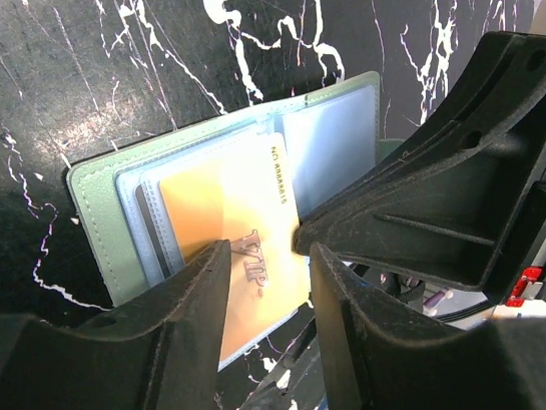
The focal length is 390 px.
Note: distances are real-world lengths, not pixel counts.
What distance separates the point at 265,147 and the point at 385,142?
0.108m

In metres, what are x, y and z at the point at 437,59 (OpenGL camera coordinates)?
(0.120, 0.106, -0.284)

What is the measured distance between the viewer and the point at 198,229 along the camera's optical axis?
0.146 m

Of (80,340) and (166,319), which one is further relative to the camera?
(166,319)

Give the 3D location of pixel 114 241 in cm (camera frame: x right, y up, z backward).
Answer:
(-5.2, -1.2, -12.8)

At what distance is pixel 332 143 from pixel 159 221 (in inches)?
3.90

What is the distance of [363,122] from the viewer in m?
0.215

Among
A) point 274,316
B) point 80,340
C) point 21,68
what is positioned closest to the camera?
point 80,340

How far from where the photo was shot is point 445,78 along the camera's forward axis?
30.3 centimetres

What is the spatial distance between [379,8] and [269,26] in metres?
0.089

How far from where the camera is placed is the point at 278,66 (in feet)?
0.553

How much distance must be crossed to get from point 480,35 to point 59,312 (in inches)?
14.72

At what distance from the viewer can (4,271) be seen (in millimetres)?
108

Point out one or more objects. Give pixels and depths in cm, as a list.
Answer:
- card holder [100, 227]: 12.3 cm
- orange credit card [245, 252]: 16.1 cm

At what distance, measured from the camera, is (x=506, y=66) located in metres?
0.149

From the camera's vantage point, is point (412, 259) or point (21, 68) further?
point (412, 259)

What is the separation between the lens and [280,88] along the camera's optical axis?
0.172 metres

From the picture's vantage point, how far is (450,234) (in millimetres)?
162
